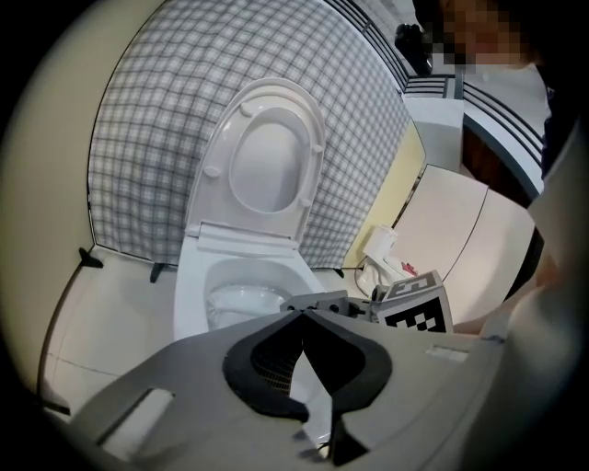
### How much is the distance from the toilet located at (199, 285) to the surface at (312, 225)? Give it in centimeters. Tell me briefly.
roughly 79.8 cm

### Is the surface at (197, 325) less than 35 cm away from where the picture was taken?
yes

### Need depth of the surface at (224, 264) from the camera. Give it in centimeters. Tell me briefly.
33.2 cm or so.

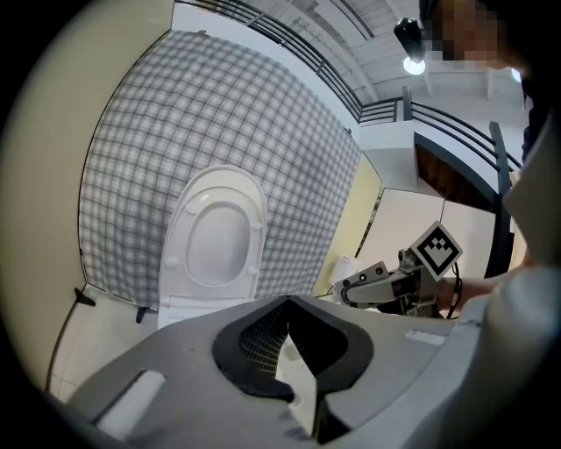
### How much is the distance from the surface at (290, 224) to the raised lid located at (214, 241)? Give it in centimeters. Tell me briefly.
roughly 56.1 cm

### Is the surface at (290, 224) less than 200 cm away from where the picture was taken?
yes

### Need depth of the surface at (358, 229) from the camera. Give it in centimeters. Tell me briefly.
151.2 cm or so.

